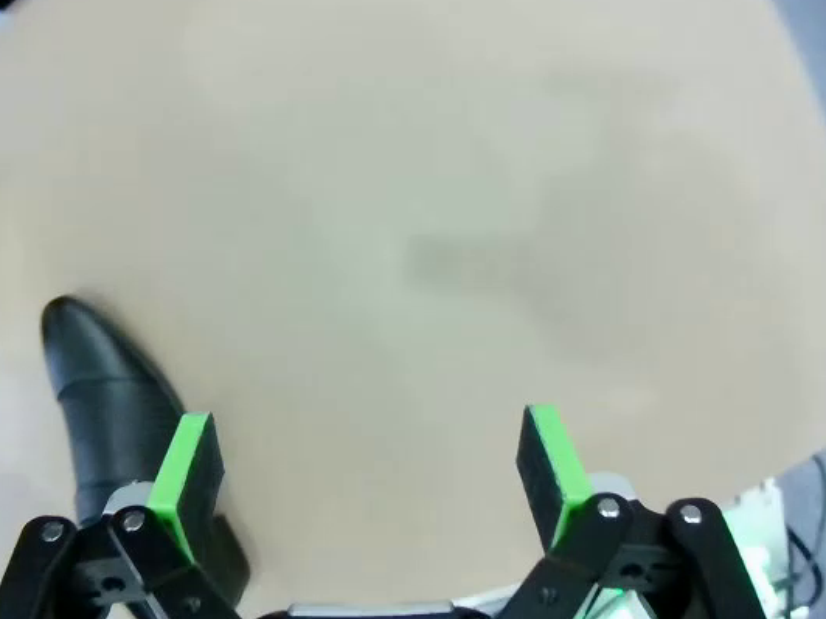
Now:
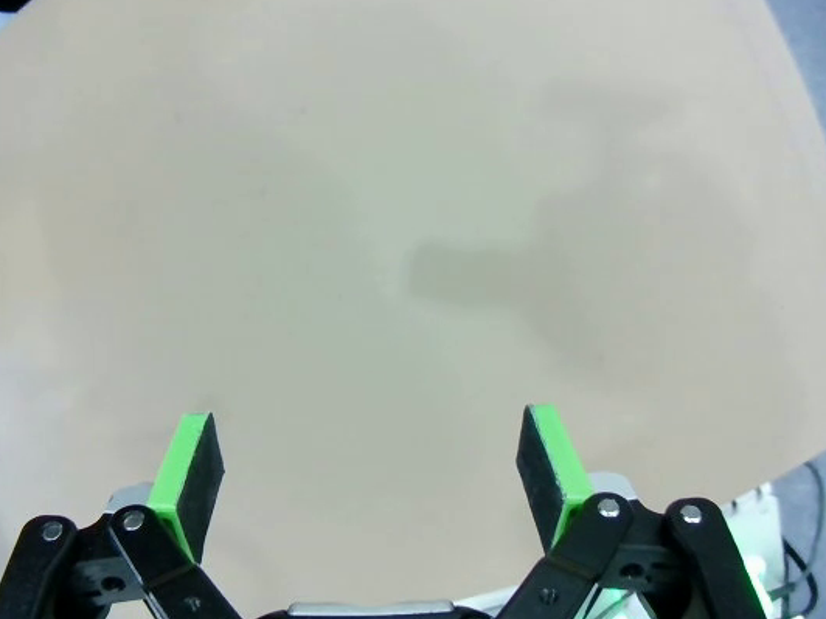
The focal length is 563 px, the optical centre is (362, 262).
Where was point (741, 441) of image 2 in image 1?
[742, 436]
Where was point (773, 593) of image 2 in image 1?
[777, 584]
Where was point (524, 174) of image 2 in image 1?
[517, 168]
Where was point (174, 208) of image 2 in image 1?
[163, 209]
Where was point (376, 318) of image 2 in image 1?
[369, 317]
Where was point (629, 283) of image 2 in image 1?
[627, 277]
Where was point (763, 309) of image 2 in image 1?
[764, 302]
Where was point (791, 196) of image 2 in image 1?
[792, 186]
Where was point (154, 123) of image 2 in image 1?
[140, 123]
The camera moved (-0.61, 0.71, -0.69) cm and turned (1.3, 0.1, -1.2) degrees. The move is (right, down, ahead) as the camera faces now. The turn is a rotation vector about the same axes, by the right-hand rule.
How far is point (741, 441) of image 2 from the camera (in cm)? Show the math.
Same point in image 1: (742, 436)
Lens distortion: too large to triangulate
Depth ≈ 32.0 cm
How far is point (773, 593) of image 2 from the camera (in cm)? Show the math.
Same point in image 1: (777, 584)
Lens distortion: too large to triangulate
Depth ≈ 37.7 cm
